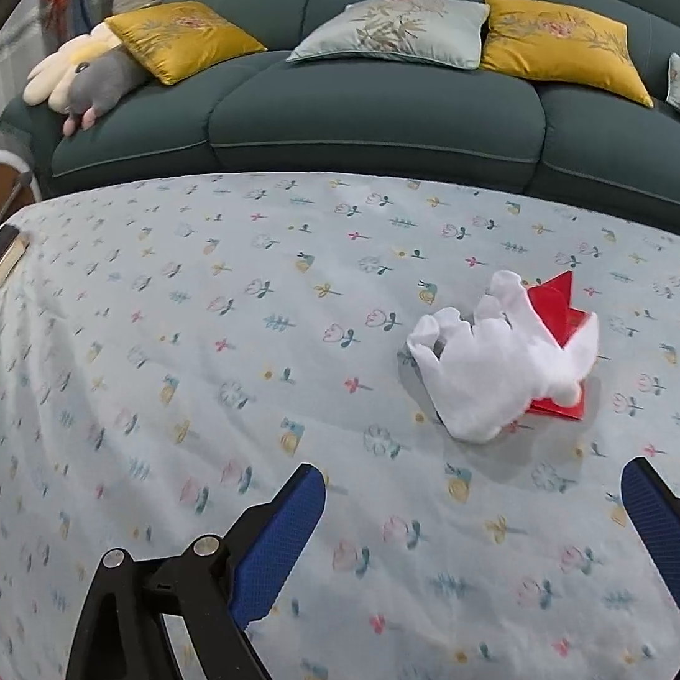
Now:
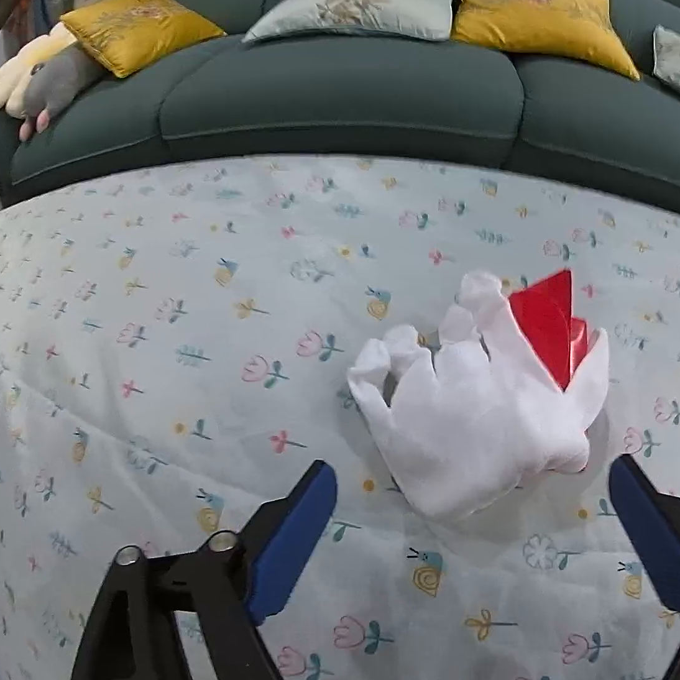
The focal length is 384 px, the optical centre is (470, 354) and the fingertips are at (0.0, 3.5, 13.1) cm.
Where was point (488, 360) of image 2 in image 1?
[512, 331]
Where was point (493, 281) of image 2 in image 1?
[515, 276]
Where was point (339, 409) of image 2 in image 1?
[398, 365]
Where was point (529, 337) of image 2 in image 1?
[542, 317]
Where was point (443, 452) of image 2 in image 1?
[476, 395]
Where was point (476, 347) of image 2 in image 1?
[502, 322]
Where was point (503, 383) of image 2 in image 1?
[523, 348]
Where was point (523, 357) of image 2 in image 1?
[537, 330]
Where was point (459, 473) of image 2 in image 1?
[487, 412]
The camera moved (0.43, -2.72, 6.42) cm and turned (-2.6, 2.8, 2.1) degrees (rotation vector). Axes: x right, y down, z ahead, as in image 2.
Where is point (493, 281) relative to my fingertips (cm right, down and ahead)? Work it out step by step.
Match in image 1: (515, 276)
Lens distortion: small
With the camera's turn undone = (515, 276) rotated by (2.6, -2.8, -2.1) degrees = (493, 257)
Disparity in y = 257 - 281 = -24 px
Pixels from centre = 257 - 354 = -97 px
Depth = (focal length · move down - pixels from centre · move ahead) / disparity = (384 · (-2.72) - (-97) · 6.42) / (-24) = (-1044.48 - (-622.74)) / (-24) = -421.74 / (-24) = 17.6 cm
Right of the camera = (x - centre x) · depth / focal length = (493 - 470) · 17.6 / 384 = 1.1 cm
Down from the camera = (y - centre y) · depth / focal length = (281 - 354) · 17.6 / 384 = -3.3 cm
From the fingertips = (right, down, depth) - fingertips = (1.1, -3.3, 17.6) - (0.0, 3.5, 13.1) = (1.1, -6.8, 4.5) cm
Would the fingertips close on that exact spot? no
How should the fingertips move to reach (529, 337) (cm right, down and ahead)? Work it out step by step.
Match in image 1: (542, 317)
Lens distortion: small
With the camera's turn undone = (542, 317) rotated by (2.6, -2.8, -2.1) degrees = (521, 297)
Disparity in y = 297 - 337 = -40 px
Pixels from centre = 297 - 354 = -57 px
Depth = (focal length · move down - pixels from centre · move ahead) / disparity = (384 · (-2.72) - (-57) · 6.42) / (-40) = (-1044.48 - (-365.94)) / (-40) = -678.54 / (-40) = 17.0 cm
Right of the camera = (x - centre x) · depth / focal length = (529 - 470) · 17.0 / 384 = 2.6 cm
Down from the camera = (y - centre y) · depth / focal length = (337 - 354) · 17.0 / 384 = -0.8 cm
From the fingertips = (right, down, depth) - fingertips = (2.6, -0.8, 17.0) - (0.0, 3.5, 13.1) = (2.6, -4.3, 3.9) cm
Would the fingertips close on that exact spot? no
